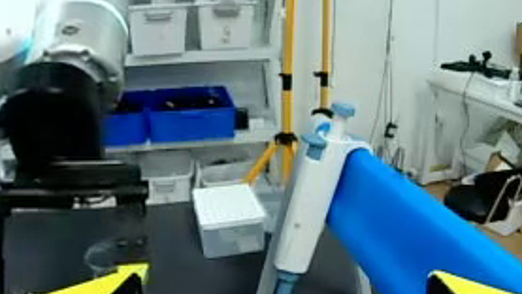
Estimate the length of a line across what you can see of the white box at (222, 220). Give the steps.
Actual span ≈ 10.9 cm
Edge pixels: (197, 224), (266, 214)
Span in pixels = √((266 - 197)² + (224 - 214)²) = 70 px
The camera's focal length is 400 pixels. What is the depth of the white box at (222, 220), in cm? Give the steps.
Distance = focal length × actual span / span in pixels = 400 × 10.9 / 70 = 62.3 cm
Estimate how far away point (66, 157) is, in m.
0.250
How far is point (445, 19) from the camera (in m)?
2.673
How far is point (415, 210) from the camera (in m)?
0.217
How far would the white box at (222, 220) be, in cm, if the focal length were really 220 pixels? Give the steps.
Distance = focal length × actual span / span in pixels = 220 × 10.9 / 70 = 34.3 cm
